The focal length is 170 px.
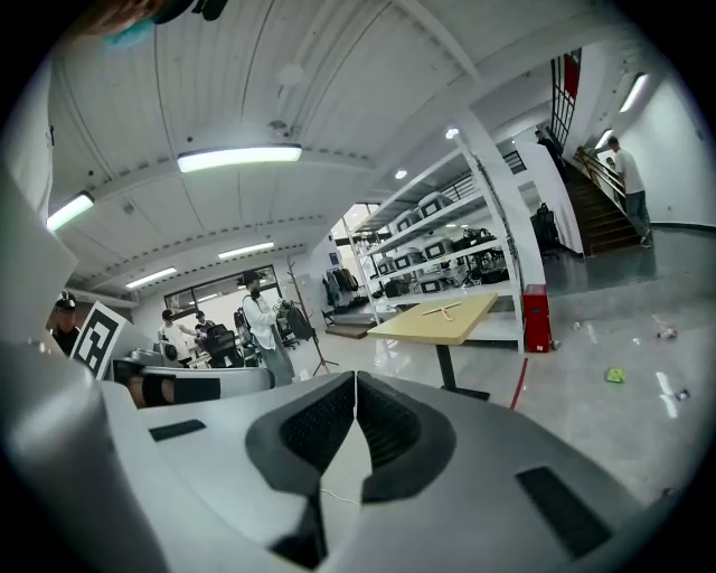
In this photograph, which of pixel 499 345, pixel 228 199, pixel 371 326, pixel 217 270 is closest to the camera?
pixel 499 345

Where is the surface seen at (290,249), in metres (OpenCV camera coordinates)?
(-2.092, -1.315, 5.083)

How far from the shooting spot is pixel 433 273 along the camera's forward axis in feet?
6.315

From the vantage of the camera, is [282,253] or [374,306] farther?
[282,253]

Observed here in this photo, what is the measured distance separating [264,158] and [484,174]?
2234mm

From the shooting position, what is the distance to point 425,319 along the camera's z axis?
88.5 cm

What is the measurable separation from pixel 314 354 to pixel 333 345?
1.400ft

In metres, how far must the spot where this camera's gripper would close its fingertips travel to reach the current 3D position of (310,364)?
3.032

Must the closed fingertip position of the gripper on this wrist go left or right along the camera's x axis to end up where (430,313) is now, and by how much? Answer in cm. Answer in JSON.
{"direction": "right", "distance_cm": 44.5}

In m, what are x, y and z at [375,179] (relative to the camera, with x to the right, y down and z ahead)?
(0.323, -1.899, 2.589)

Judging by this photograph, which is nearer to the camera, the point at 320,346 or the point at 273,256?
the point at 320,346

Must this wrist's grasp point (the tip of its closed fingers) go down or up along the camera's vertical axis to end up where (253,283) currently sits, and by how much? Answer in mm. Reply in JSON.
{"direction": "up", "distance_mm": 140}

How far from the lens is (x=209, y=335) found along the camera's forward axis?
6.711 ft

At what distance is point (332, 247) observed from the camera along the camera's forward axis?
5.768 metres

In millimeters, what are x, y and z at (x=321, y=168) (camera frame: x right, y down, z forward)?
(-527, -1853, 2220)

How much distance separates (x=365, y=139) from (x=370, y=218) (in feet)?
3.801

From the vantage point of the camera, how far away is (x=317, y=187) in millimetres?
2662

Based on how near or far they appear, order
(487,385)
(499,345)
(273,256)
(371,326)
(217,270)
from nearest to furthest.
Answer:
(487,385)
(499,345)
(371,326)
(217,270)
(273,256)

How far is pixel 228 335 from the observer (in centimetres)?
223.0

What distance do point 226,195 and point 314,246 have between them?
10.844 feet

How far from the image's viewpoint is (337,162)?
6.569ft

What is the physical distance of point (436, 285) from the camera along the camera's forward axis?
191.1 cm

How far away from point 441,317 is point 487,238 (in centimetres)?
109.5

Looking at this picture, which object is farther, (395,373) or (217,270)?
(217,270)

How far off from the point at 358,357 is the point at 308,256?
12.969 feet

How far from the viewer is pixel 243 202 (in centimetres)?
224.3

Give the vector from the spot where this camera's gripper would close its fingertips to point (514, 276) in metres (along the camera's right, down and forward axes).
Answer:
(1.274, -0.162, 0.965)
